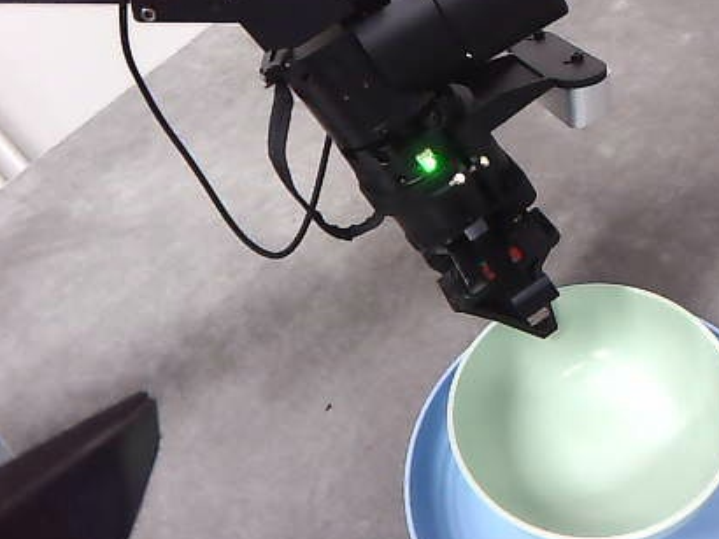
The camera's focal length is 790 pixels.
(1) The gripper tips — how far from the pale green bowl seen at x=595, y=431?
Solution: 303mm from the fingertips.
